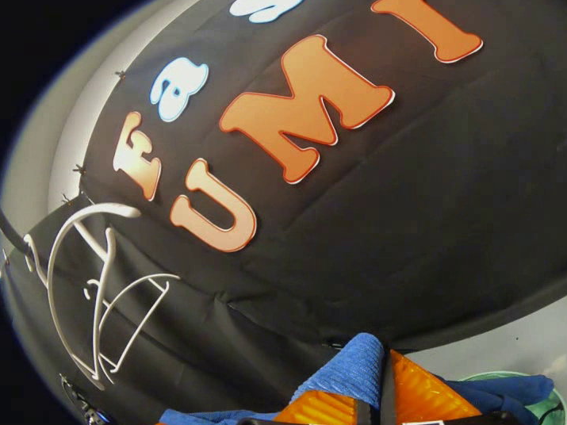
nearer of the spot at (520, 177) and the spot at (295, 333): The spot at (520, 177).
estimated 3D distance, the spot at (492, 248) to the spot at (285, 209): 0.698 metres.
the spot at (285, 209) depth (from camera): 0.752 metres.
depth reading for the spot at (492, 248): 0.622 metres.
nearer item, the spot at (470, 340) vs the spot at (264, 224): The spot at (264, 224).
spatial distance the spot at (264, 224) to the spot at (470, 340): 1.280 metres.
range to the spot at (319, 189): 0.696 metres.
